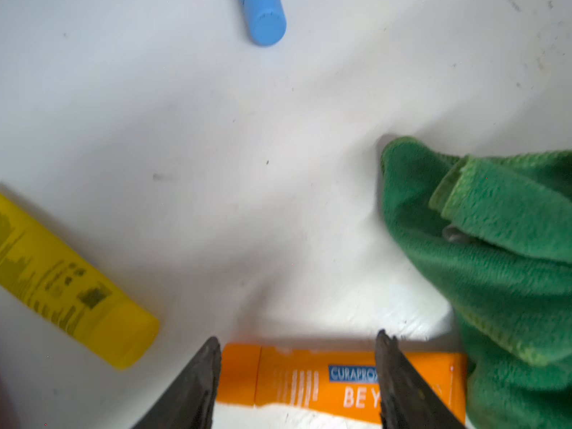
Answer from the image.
Keeping the green cloth located at 541,285 where it is, which way must the orange Curaprox toothpaste tube located at 329,382 be moved to reach it, right or left?
Answer:
Right.
If the orange Curaprox toothpaste tube located at 329,382 were slid to the yellow tube located at 16,235, which way would it move in the image, down or up?
Answer:
Up.
For the green cloth located at 541,285 to reach the location of the yellow tube located at 16,235, what distances along the camera's left/right, up/down and forward/back are needed? I need it in meters.
Answer:
Left: 0.28 m, then up: 0.01 m, then forward: 0.05 m.
Would the fingertips move past the orange Curaprox toothpaste tube located at 329,382 with the gripper advancing 0.04 m? (Y/N)
Answer:
Y.
